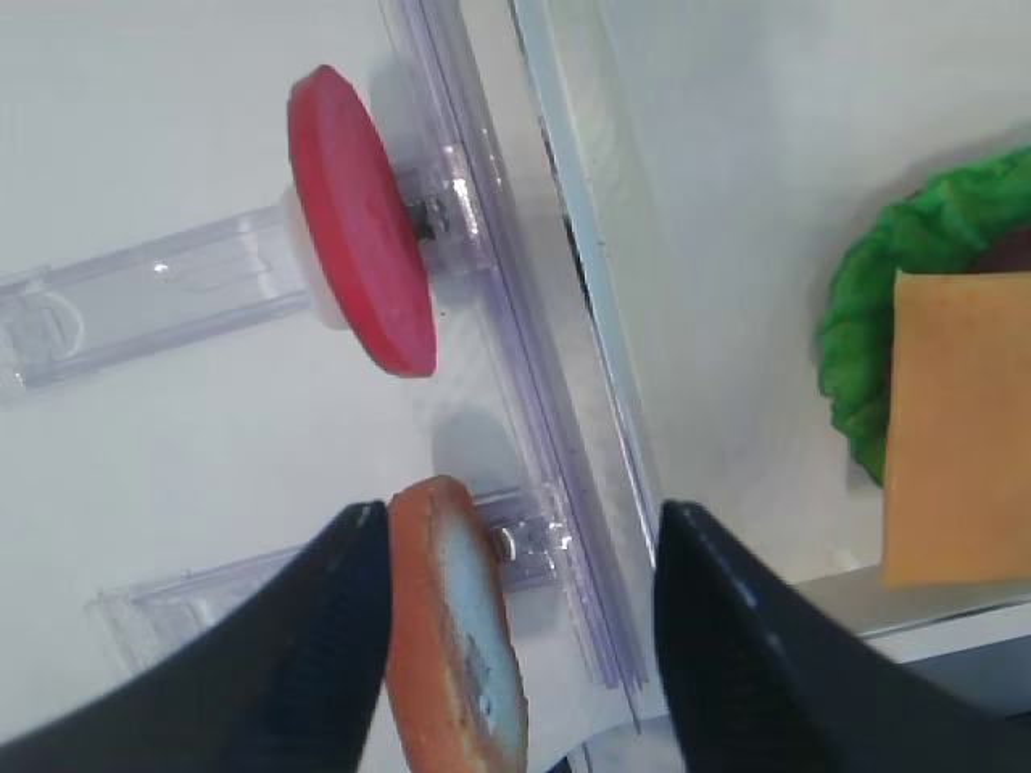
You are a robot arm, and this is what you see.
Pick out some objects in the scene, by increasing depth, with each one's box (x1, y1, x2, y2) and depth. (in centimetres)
- red toy tomato slice: [288, 66, 437, 377]; 17.6 cm
- brown toy bread slice: [387, 477, 528, 773]; 18.4 cm
- orange square toy cheese: [883, 274, 1031, 586]; 21.6 cm
- green toy lettuce: [818, 148, 1031, 485]; 22.5 cm
- white tray: [514, 0, 1031, 660]; 24.4 cm

